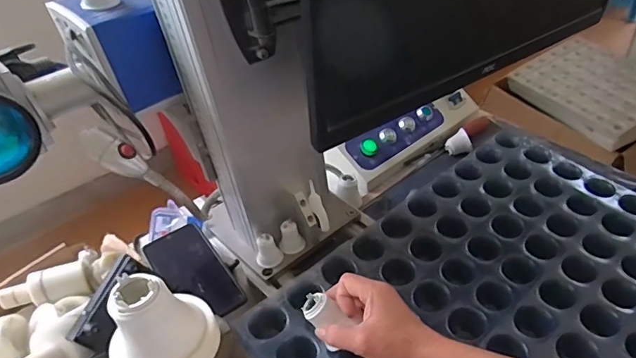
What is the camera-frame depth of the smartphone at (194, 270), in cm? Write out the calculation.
Opposite edges: (165, 235), (225, 317)
True span parallel to the image plane ≈ 12.6 cm
Span in the image = √((225 − 165)² + (317 − 235)²) = 102 px
Focal length ≈ 470 px
Depth = focal length × true span / span in the image = 470 × 12.6 / 102 = 58.1 cm
